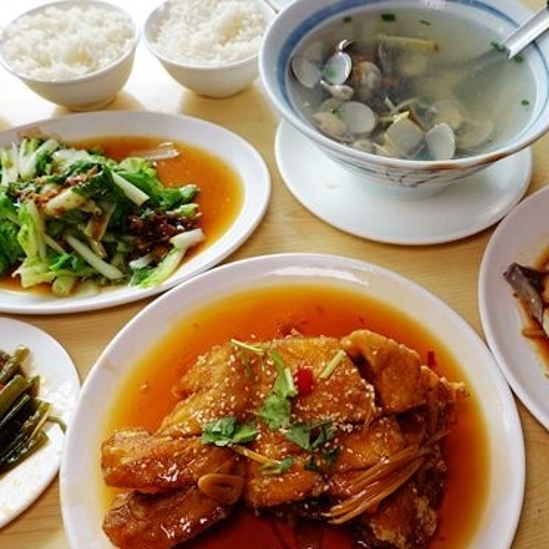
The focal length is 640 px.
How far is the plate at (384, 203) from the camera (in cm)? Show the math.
Endpoints: (274, 155), (530, 184)
Actual span ≈ 21.0 cm
Apparent span = √((530 - 274)² + (184 - 155)²) = 258 px
Distance = focal length × actual span / apparent span = 640 × 21.0 / 258 = 52.1 cm
